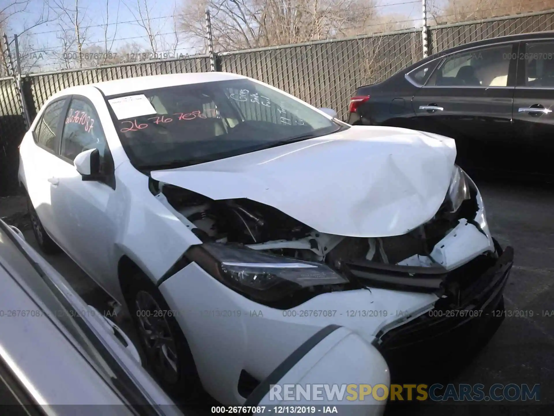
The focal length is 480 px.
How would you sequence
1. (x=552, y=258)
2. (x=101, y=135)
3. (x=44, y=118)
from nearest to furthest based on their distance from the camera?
(x=101, y=135)
(x=552, y=258)
(x=44, y=118)

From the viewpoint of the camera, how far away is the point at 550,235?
12.6ft

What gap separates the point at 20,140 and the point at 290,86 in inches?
196

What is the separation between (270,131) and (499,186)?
3.26 meters

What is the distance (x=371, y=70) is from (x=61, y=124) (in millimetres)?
5345

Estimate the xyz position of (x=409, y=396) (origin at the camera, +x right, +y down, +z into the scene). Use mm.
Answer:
(519, 738, 1892)

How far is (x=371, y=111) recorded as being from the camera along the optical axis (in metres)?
5.41

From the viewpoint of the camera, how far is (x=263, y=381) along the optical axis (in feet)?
4.41

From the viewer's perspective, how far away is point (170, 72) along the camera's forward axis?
8680 mm

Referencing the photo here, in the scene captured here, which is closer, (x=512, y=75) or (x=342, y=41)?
(x=512, y=75)

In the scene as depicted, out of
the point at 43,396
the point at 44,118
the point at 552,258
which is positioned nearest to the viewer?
the point at 43,396

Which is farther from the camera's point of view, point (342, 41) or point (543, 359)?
point (342, 41)

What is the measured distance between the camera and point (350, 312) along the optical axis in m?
1.78

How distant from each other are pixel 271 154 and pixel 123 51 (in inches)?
417

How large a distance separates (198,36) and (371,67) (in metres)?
9.15

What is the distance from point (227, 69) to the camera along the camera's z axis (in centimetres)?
846

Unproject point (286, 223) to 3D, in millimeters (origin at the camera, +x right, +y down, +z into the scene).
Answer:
(44, 70, 2197)

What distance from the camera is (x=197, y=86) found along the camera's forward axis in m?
3.36

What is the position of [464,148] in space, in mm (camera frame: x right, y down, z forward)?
(1891, -602, 4887)

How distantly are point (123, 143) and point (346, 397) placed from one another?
1.95 m

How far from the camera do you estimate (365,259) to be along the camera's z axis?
2.06 meters

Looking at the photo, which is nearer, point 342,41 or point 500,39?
point 500,39

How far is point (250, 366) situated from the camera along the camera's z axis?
181 cm
